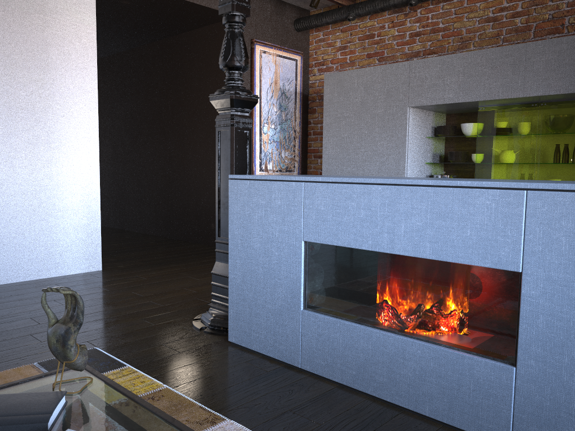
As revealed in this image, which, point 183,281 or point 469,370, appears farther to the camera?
point 183,281

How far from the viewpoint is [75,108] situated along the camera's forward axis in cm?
395

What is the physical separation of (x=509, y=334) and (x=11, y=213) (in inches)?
137

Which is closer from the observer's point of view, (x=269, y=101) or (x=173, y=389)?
(x=173, y=389)

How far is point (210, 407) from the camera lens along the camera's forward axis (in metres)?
1.82

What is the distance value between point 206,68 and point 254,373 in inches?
163

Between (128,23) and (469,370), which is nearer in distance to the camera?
(469,370)

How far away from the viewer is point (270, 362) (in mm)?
2248

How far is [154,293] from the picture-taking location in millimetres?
3465

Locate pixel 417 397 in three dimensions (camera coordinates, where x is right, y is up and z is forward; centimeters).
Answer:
(46, -63, 177)

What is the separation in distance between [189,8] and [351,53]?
5.86 feet

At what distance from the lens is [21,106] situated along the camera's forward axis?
3.66 m

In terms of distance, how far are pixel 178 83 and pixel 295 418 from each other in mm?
4880

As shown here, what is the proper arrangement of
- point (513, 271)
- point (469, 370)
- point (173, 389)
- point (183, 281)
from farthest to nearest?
1. point (183, 281)
2. point (173, 389)
3. point (469, 370)
4. point (513, 271)

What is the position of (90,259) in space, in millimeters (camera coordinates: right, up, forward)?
(-1639, -339, 4135)

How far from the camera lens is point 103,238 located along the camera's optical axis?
6057 mm

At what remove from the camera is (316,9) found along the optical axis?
5787 millimetres

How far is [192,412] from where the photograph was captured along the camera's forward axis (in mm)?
1764

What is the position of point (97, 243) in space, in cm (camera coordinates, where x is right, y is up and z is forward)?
(-159, -21, 417)

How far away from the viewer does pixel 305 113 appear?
593cm

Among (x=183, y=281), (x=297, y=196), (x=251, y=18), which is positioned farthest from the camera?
(x=251, y=18)

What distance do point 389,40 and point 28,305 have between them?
4.12 m

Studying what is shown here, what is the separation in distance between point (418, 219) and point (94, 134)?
3.19m
